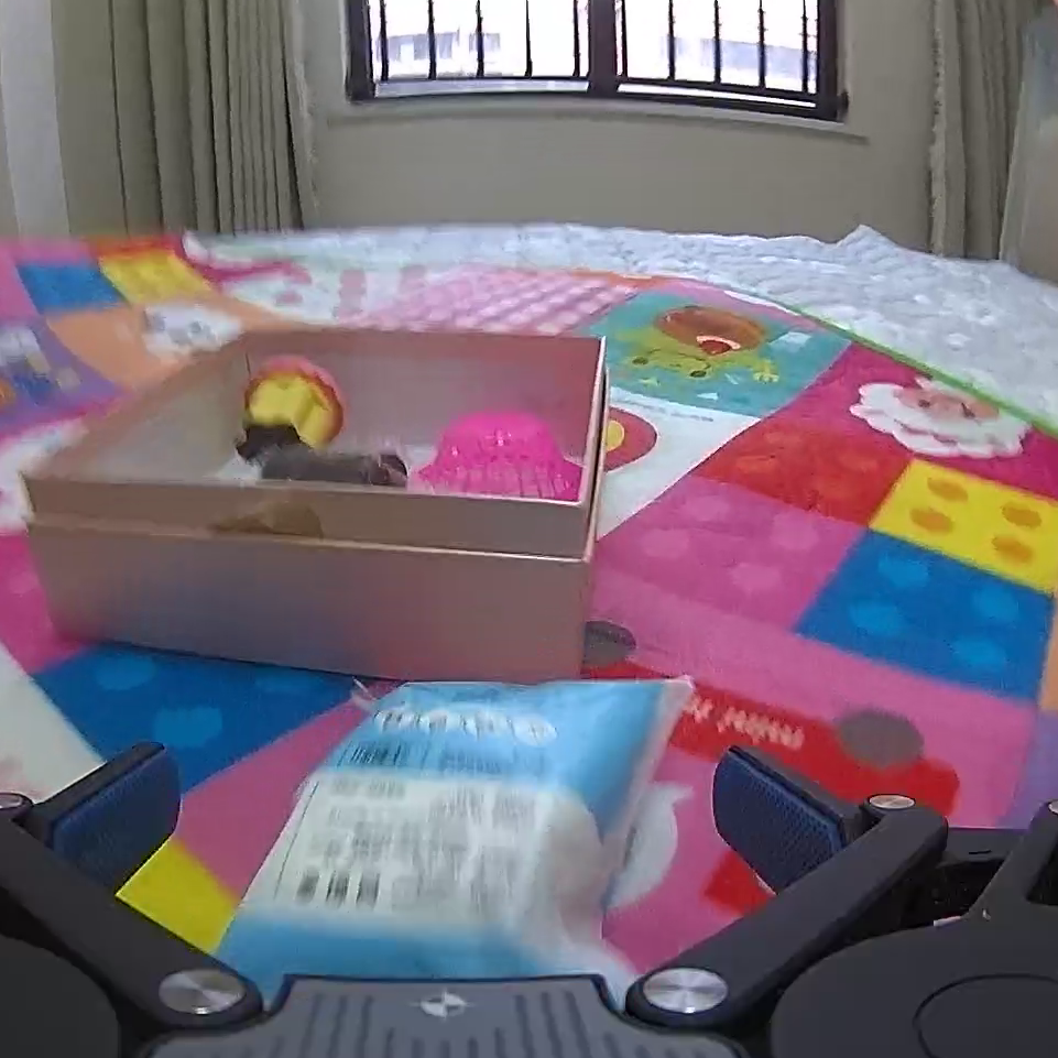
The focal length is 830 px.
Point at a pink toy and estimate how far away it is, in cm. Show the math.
Pixel: (495, 455)
Edges: (436, 449), (566, 458)
Size in pixels = √((566 - 436)² + (458 - 449)²) = 130 px
Real size ≈ 6.0 cm
Depth = focal length × real size / size in pixels = 830 × 6.0 / 130 = 38.3 cm
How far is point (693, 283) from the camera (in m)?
0.715
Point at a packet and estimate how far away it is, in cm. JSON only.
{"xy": [459, 838], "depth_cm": 14.7}
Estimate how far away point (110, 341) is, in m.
0.665
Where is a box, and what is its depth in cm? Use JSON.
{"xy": [153, 544], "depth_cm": 26.0}
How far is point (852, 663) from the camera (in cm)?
25.9
